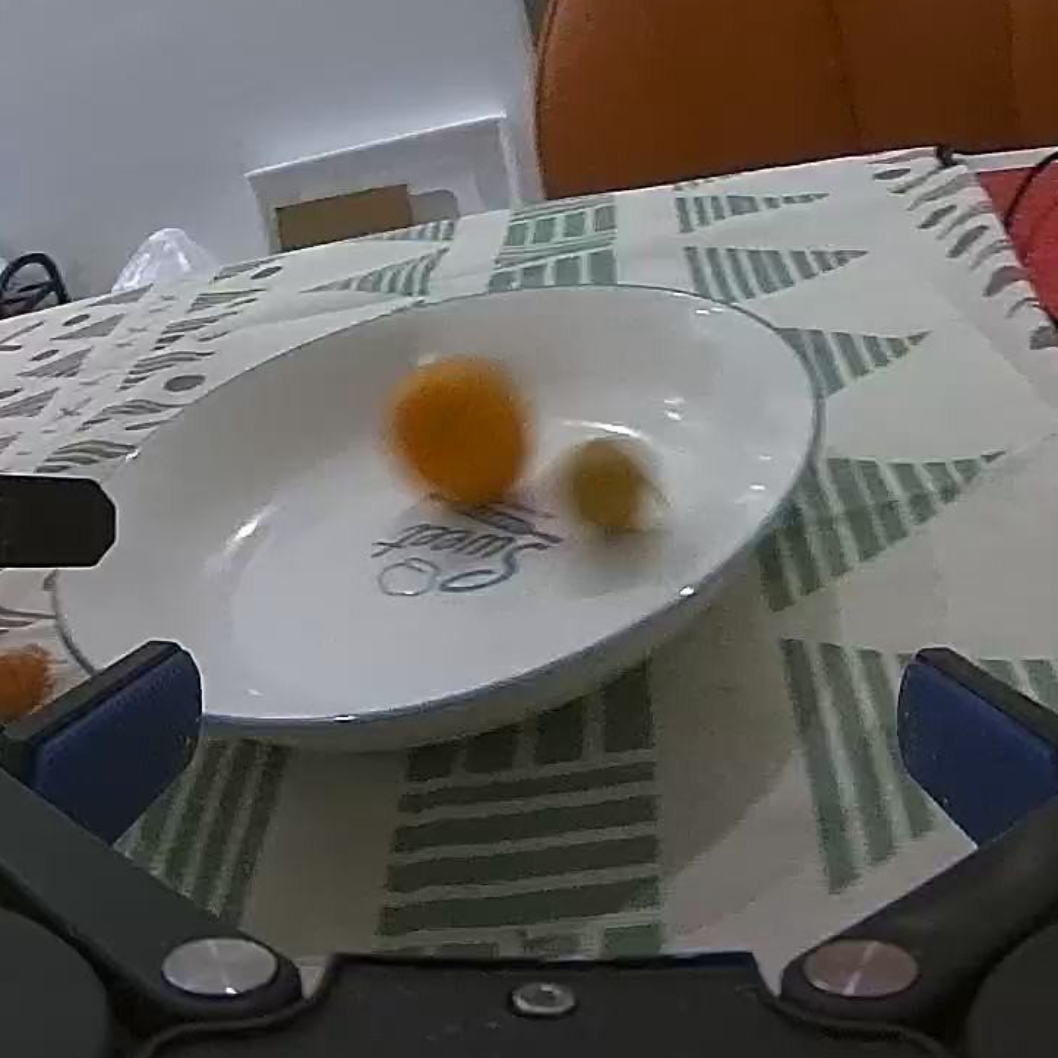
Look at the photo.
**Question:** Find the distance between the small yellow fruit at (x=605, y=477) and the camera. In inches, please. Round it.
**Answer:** 11 in

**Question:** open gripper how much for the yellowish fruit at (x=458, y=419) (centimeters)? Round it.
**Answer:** 4 cm

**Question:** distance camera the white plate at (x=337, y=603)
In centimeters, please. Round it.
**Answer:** 29 cm

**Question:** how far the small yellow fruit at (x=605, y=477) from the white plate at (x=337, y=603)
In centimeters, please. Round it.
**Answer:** 8 cm

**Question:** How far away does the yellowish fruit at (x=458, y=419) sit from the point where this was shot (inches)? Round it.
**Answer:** 12 in

